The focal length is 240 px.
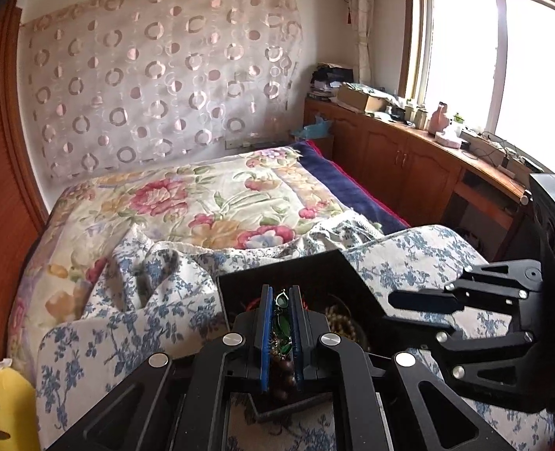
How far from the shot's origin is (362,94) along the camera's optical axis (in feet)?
4.76

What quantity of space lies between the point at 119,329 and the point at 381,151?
1633mm

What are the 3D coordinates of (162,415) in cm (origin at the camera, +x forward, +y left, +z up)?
(4.6, 3.3, -5.3)

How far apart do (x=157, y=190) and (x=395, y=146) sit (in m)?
1.38

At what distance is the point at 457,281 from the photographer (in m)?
0.14

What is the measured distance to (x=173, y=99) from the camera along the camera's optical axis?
60.75 inches

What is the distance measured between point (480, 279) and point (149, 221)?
940 mm

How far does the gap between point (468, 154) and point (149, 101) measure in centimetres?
220.5

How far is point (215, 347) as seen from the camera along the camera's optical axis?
0.07 m

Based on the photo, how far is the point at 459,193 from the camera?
1007 mm

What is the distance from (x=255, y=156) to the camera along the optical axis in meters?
1.30

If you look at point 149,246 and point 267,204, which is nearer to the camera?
point 149,246

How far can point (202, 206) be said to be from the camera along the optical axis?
35.98 inches

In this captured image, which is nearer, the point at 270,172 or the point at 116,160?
the point at 270,172

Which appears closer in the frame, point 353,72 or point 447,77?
point 447,77

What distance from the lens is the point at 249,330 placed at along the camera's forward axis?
89 mm

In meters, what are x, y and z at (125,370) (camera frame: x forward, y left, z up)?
(0.171, 0.152, -0.142)

